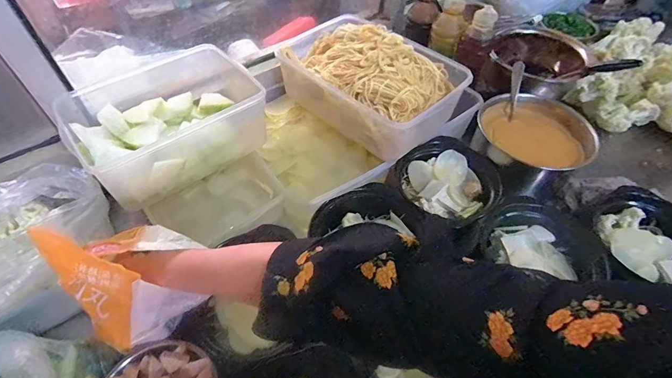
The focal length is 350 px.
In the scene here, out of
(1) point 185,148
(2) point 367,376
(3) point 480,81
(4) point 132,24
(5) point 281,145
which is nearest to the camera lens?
(2) point 367,376

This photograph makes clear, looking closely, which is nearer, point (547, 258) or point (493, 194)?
point (547, 258)

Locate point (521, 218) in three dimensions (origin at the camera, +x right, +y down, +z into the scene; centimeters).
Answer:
(30.1, 4.9, 59.1)

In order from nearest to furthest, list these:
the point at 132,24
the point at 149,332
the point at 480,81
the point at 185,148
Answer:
the point at 149,332 → the point at 185,148 → the point at 480,81 → the point at 132,24

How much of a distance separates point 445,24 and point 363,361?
2.220 ft

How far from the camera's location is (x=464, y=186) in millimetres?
642

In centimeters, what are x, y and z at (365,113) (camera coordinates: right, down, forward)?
(4.6, -11.9, 57.0)

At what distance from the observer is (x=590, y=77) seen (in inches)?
31.16

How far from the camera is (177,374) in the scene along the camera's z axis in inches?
15.60

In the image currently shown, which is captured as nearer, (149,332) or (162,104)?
(149,332)

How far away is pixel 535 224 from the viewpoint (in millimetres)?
584

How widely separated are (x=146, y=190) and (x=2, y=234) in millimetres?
233

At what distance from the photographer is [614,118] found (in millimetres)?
803

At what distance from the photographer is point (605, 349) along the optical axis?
16.50 inches

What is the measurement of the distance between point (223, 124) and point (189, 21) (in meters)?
0.981

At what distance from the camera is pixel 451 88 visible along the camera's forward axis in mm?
657

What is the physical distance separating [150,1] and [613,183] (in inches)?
56.83

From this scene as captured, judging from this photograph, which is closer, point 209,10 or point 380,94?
point 380,94

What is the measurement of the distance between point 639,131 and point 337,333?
2.685ft

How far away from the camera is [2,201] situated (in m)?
0.463

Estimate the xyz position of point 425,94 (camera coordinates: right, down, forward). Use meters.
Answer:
(0.148, -0.157, 0.605)

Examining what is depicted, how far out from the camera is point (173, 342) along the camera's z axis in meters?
0.419

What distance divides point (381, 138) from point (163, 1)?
43.77 inches
